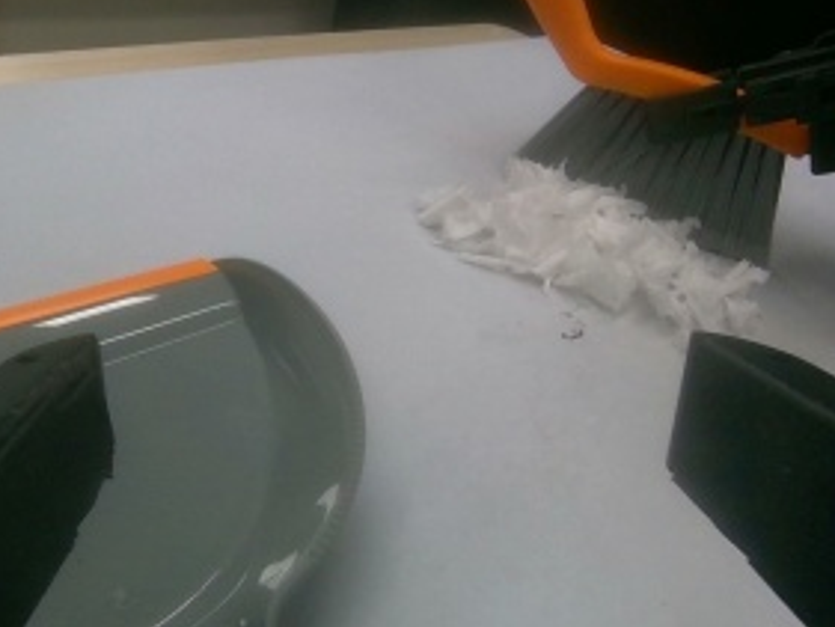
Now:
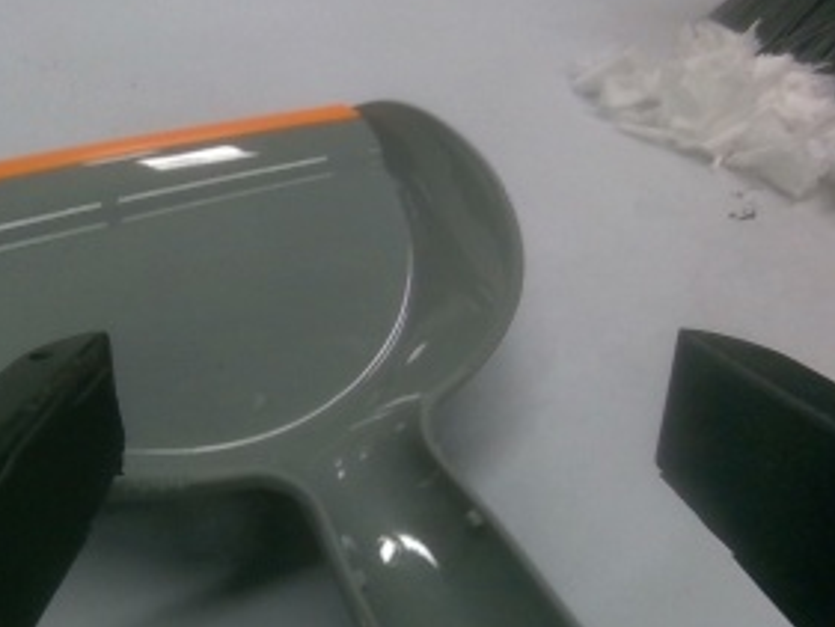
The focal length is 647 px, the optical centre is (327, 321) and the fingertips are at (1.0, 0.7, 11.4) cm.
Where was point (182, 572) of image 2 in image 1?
out of view
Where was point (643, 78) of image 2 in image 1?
[477, 212]
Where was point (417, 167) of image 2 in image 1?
[271, 321]
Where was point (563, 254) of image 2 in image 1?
[414, 393]
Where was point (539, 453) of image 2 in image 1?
[399, 608]
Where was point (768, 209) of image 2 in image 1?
[593, 326]
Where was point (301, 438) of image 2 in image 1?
out of view
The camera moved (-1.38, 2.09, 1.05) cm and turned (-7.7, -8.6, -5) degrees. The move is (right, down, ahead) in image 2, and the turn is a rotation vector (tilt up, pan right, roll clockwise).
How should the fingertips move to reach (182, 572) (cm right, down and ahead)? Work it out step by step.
In image 1: out of view, so can't triangulate
Depth ≈ 13.2 cm
Right of the camera = (x - centre x) · depth / focal length = (182 - 327) · 13.2 / 647 = -3.0 cm
Down from the camera = (y - centre y) · depth / focal length = (572 - 321) · 13.2 / 647 = 5.1 cm
From the fingertips = (right, down, depth) - fingertips = (-3.0, 5.1, 13.2) - (1.0, 0.7, 11.4) = (-4.0, 4.4, 1.8) cm
Between the fingers? no
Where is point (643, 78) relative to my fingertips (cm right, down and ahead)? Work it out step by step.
In image 1: (477, 212)
Lens distortion: small
With the camera's turn undone = (477, 212) rotated by (7.7, 8.6, 5) degrees = (605, 131)
Disparity in y = 131 - 78 = 53 px
Pixels from centre = 131 - 321 = -190 px
Depth = (focal length · move down - pixels from centre · move ahead) / disparity = (647 · 2.09 - (-190) · 1.05) / 53 = (1352.23 - (-199.5)) / 53 = 1551.73 / 53 = 29.3 cm
Right of the camera ≈ 14.4 cm
Down from the camera ≈ -11.1 cm
From the fingertips = (right, down, depth) - fingertips = (14.4, -11.1, 29.3) - (1.0, 0.7, 11.4) = (13.4, -11.8, 17.9) cm
Between the fingers? no
